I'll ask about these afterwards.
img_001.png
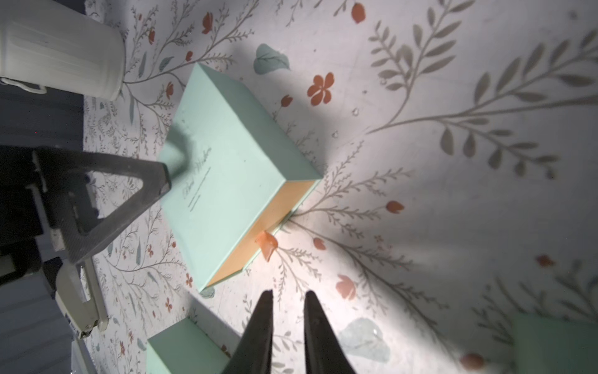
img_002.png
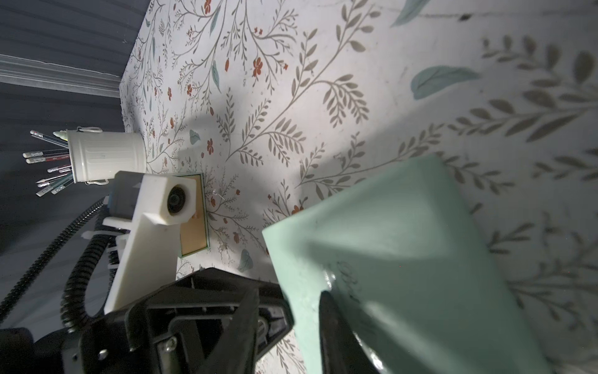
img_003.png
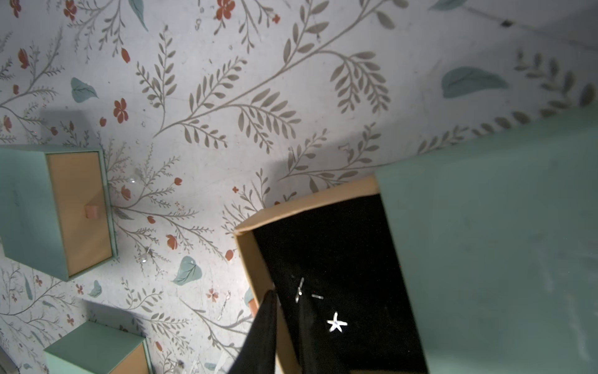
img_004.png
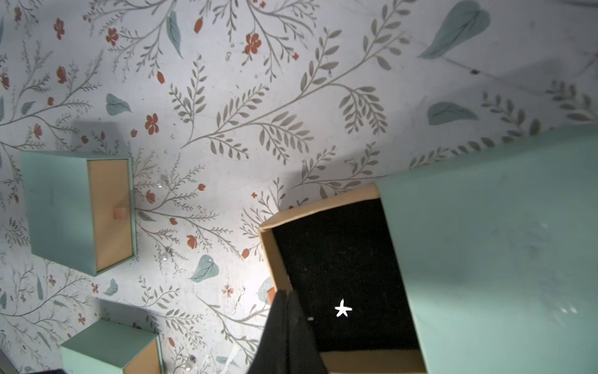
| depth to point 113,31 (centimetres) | 18.1 |
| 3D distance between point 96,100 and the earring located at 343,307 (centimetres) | 26.7 |
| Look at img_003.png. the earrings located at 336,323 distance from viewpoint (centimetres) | 10.7 |
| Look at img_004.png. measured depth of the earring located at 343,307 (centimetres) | 12.4 |
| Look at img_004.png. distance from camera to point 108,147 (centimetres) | 20.0 |
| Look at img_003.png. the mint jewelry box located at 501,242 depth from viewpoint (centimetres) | 6.4 |
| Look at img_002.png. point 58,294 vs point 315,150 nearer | point 315,150 |
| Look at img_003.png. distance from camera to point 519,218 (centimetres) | 6.2 |
